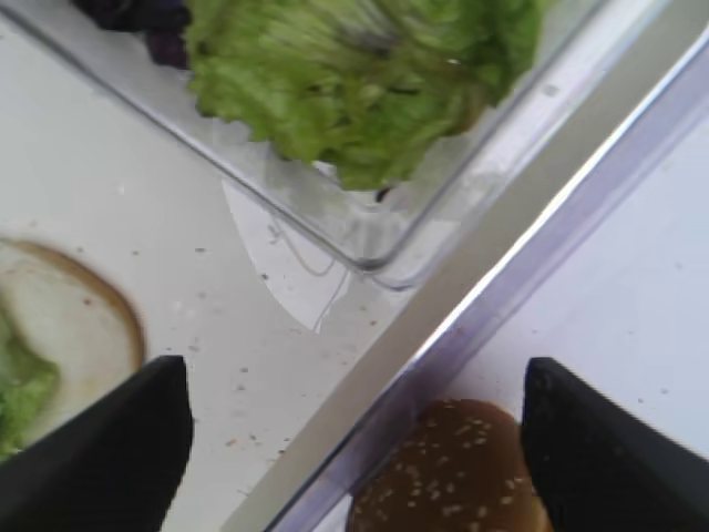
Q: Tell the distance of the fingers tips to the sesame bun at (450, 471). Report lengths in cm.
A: The gap is 6.9 centimetres.
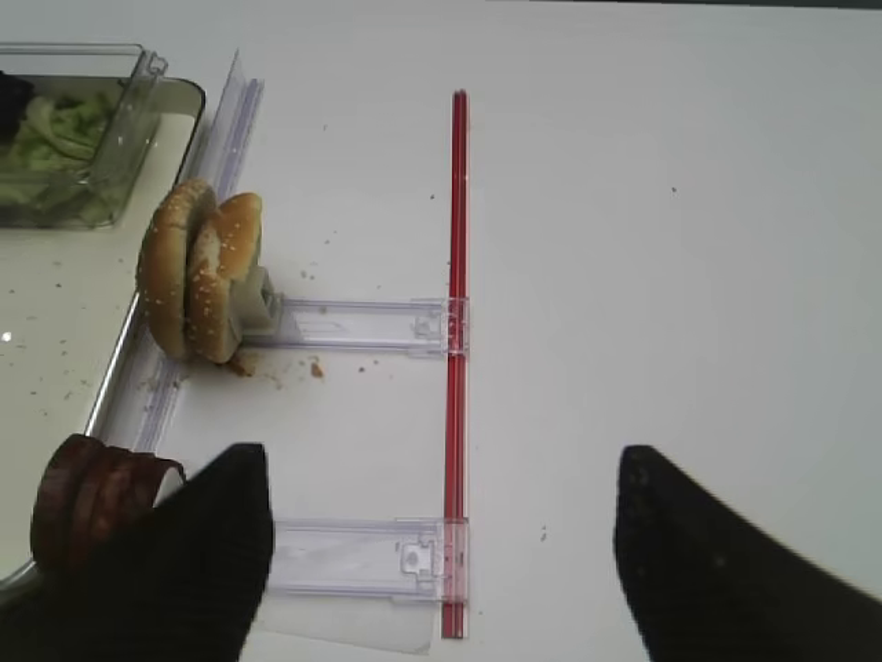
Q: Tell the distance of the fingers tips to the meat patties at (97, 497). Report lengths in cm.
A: The gap is 21.7 centimetres.
